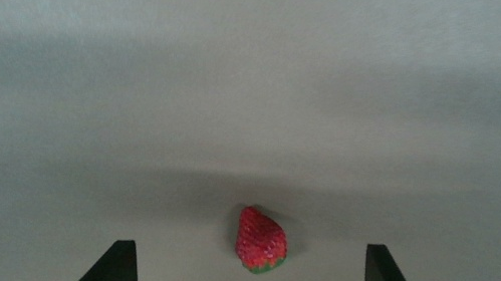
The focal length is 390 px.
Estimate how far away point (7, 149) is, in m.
0.232
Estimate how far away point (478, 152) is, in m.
0.235
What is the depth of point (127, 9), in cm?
21.7
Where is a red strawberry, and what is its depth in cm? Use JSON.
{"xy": [260, 245], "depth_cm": 22.3}
